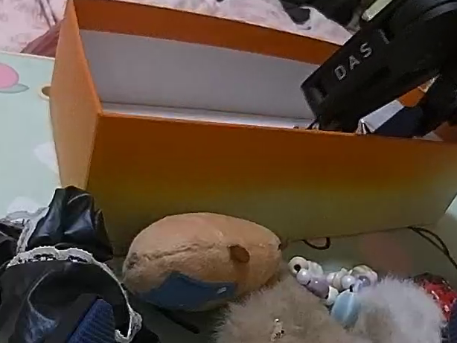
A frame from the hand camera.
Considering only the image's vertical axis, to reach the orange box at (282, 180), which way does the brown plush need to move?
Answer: up
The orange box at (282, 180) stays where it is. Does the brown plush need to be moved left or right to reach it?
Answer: right
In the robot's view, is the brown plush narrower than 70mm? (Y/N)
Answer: Y
